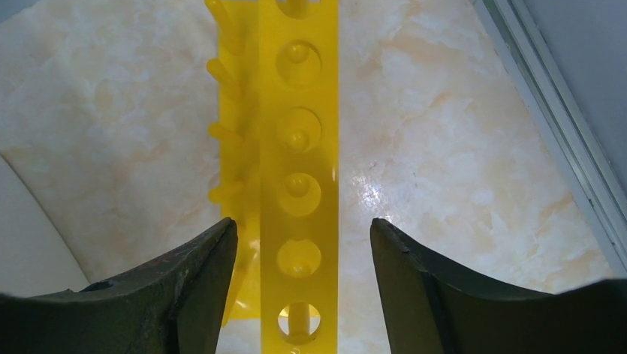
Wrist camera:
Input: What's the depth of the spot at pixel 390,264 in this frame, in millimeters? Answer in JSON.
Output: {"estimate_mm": 113}
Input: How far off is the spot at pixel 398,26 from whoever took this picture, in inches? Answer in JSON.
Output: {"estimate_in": 9.8}
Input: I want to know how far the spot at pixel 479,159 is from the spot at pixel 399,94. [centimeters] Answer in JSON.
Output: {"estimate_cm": 8.2}
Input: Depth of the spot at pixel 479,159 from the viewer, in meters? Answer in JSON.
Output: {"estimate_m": 0.256}
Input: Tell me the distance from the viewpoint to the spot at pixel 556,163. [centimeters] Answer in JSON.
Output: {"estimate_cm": 26.1}
